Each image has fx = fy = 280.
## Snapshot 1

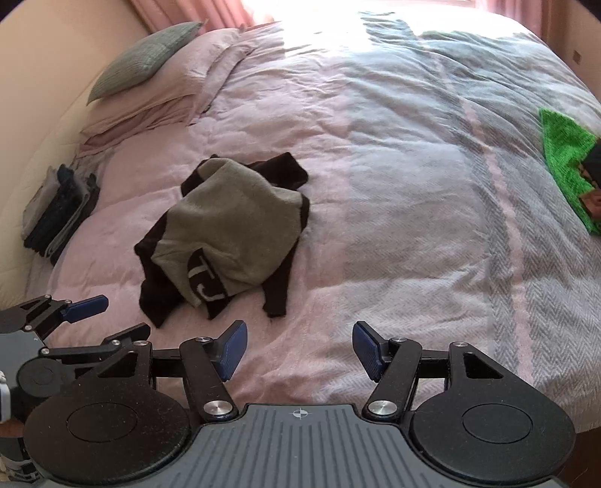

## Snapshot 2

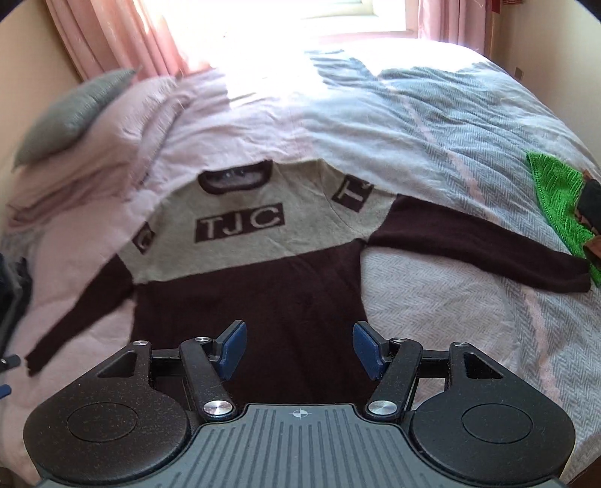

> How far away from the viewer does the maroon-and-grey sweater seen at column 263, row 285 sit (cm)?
39.6 cm
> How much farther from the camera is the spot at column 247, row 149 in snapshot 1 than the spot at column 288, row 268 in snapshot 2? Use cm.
19.1 cm
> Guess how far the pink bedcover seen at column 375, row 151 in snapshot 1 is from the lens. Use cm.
47.4 cm
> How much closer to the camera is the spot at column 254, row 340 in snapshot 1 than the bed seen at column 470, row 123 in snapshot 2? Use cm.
13.1 cm
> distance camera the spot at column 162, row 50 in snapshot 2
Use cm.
110.8 cm
